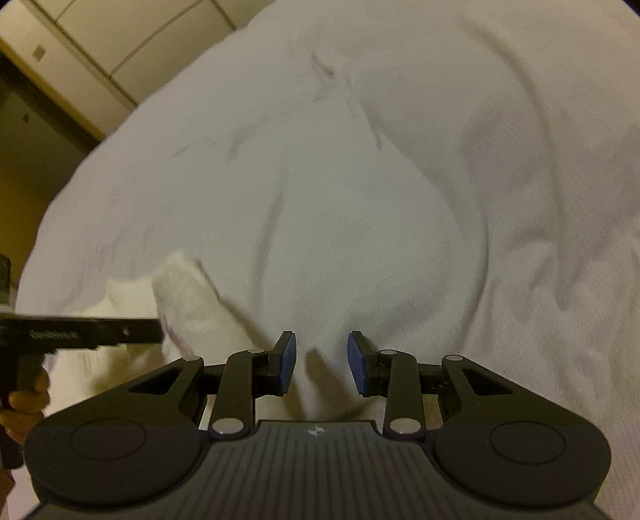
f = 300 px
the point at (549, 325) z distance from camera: 11.4 centimeters.
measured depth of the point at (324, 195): 20.3 centimeters.
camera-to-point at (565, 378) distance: 9.8 centimeters.
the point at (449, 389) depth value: 7.9 centimeters.
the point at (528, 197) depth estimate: 13.3 centimeters.
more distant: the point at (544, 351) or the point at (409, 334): The point at (409, 334).
